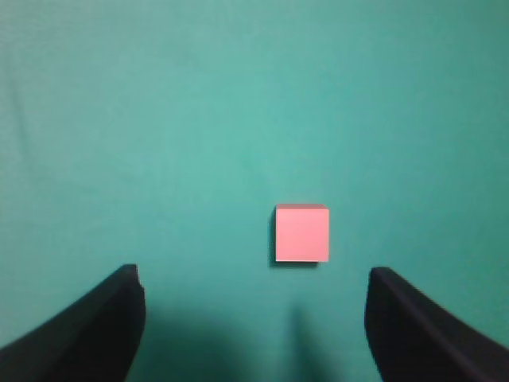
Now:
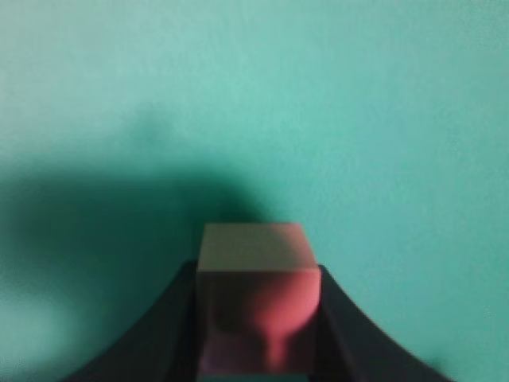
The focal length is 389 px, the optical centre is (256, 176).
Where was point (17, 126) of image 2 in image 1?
[195, 134]
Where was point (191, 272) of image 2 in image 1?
on the gripper
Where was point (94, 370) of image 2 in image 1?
on the gripper
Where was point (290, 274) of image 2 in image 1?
moved
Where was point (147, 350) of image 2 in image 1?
on the gripper
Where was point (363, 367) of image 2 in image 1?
on the gripper
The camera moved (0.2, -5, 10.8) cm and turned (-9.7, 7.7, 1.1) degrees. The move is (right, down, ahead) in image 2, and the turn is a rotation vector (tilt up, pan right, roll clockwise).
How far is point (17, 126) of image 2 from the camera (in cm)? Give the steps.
Same point in image 1: (195, 134)
Lens distortion: small
With the camera's turn undone = (195, 134) rotated by (9.7, -7.7, -1.1) degrees = (135, 65)
Disparity in x = 135 − 17 = 118 px
Pixels from centre = 135 − 256 = -121 px
Depth = (focal length × move right − pixels from centre × move ahead) ÷ disparity = (389 × 0.2 − (-121) × 10.8) ÷ 118 = (77.8 − (-1306.8)) ÷ 118 = 1384.6 ÷ 118 = 11.7 cm
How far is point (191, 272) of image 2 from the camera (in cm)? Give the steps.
Same point in image 1: it moves with the camera, so can't triangulate
Depth by eye ≈ 10.7 cm
